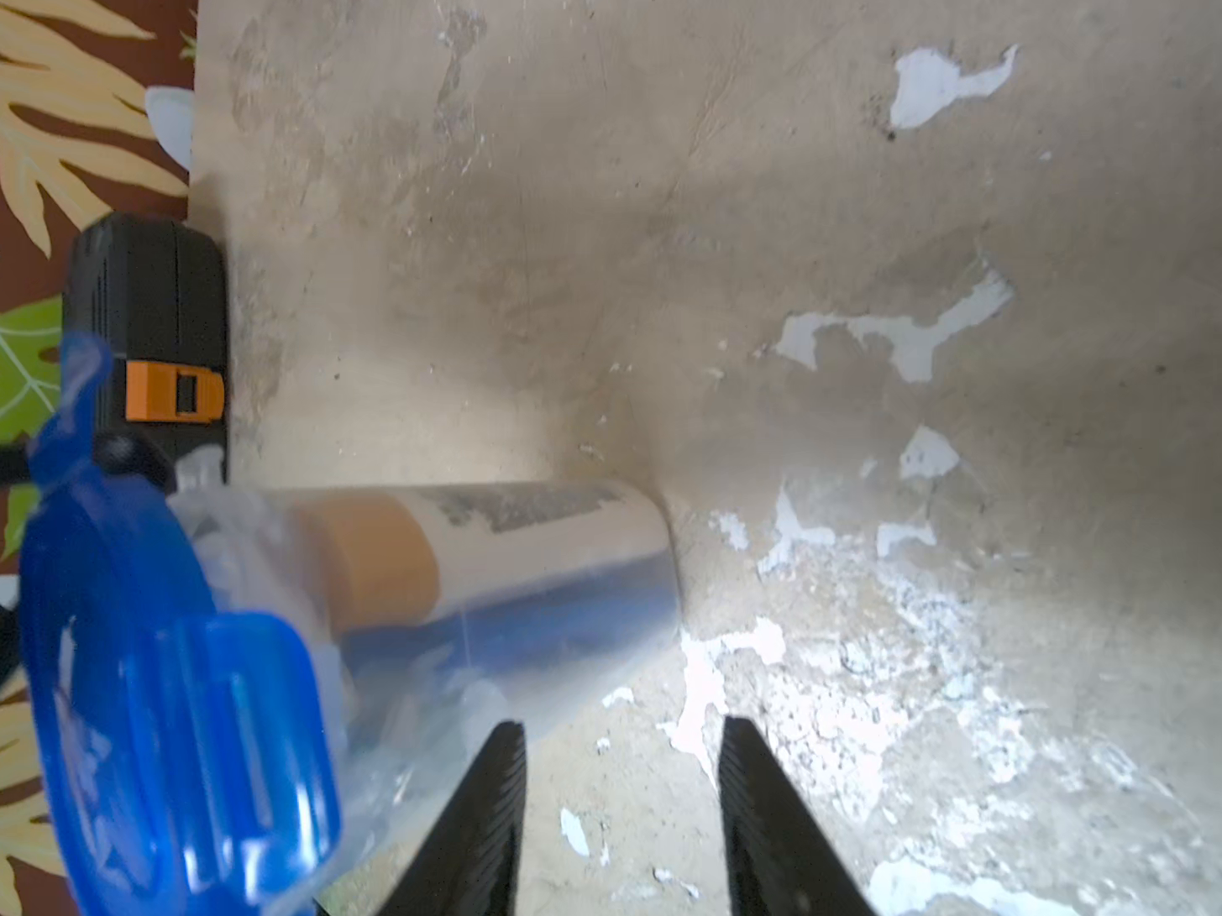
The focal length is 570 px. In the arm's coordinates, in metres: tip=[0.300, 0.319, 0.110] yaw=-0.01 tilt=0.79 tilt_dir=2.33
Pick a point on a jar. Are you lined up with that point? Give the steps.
Jar: at (514, 557)
Spot straight below the gripper: (806, 625)
Error right in the picture ≈ -0.047 m
Error up in the picture ≈ 0.024 m
Picture right, in the arm's axes = (cos(yaw), sin(yaw)) = (cos(-0.01), sin(-0.01)) = (1.000, -0.010)
Picture up, in the arm's axes = (-sin(yaw), cos(yaw)) = (0.010, 1.000)
Move = error right * picture right + error up * picture up = -0.047 * (1.000, -0.010) + 0.024 * (0.010, 1.000) = (-0.047, 0.024) m
Target = tip + move = (0.300, 0.319) + (-0.047, 0.024) = (0.253, 0.343) m
Length of the move = sqrt((-0.047)^2 + 0.024^2) = 0.053 m
Lined up (within 0.02 m)? 0.053 >= 0.02, so no
